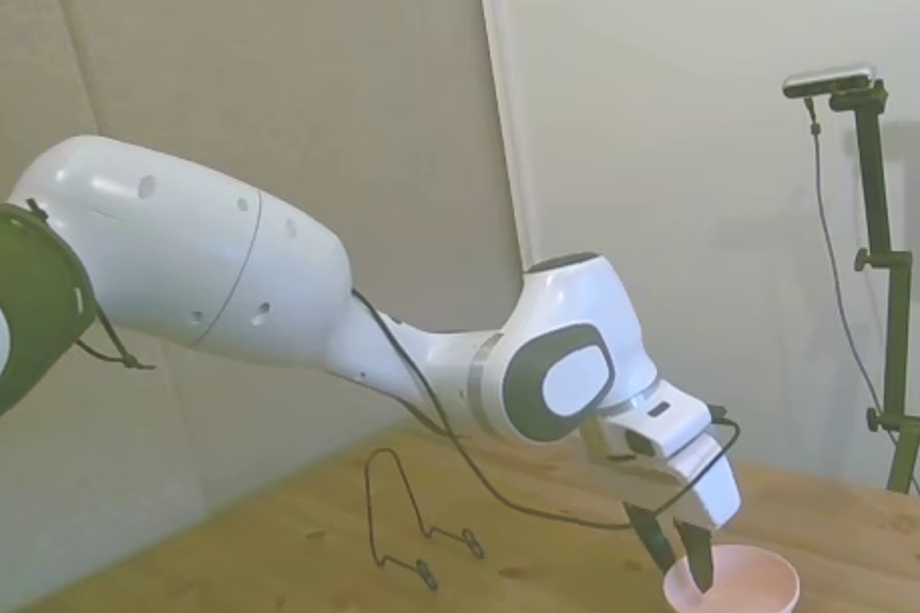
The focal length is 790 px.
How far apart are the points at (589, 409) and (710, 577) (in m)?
0.235
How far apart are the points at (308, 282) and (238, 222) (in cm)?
5.3
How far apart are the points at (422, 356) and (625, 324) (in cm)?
17.7
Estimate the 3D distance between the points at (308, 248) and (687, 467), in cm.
35.1
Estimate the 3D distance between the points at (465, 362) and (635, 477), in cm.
20.4
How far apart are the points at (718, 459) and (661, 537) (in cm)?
16.8
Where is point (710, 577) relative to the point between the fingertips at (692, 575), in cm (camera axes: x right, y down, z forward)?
1.1, -1.1, -4.0
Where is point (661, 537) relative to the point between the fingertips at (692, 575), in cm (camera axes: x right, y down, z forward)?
-2.8, -3.3, 1.7
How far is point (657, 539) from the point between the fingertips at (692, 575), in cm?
4.7
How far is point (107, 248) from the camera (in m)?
0.420
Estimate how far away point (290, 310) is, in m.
0.479
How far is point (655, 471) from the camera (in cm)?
70.9
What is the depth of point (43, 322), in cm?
36.8
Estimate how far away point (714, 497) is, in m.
0.664
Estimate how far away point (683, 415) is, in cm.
67.2
